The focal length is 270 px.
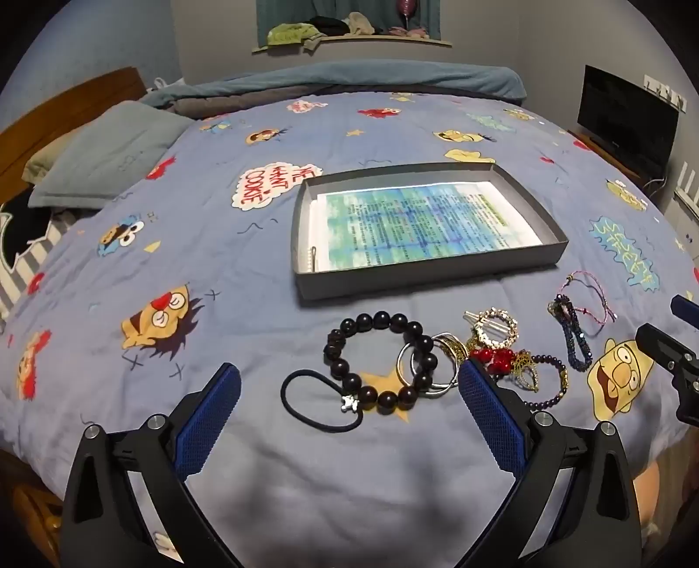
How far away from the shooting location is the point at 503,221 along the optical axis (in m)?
0.30

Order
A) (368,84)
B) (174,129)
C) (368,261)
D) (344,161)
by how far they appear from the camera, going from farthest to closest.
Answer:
1. (368,84)
2. (174,129)
3. (344,161)
4. (368,261)

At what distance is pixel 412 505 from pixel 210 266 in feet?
1.04

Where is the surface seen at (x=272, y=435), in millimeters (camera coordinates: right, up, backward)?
(-56, -107, -169)

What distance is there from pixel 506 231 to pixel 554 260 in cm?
7.3

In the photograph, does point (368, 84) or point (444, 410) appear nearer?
point (444, 410)

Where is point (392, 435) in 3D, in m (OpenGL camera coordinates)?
(0.030, -0.104, -0.168)

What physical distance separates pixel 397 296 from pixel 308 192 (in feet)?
0.68

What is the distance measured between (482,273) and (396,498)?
0.21 metres

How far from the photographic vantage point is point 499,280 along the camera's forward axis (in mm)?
241

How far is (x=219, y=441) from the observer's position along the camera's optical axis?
16.5 centimetres

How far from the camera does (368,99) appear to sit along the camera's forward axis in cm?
80.6

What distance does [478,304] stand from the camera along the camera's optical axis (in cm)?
22.7

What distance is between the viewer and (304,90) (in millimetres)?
887

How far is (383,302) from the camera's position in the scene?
241 mm

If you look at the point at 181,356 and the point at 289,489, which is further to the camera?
the point at 181,356

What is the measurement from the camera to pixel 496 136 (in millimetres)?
525
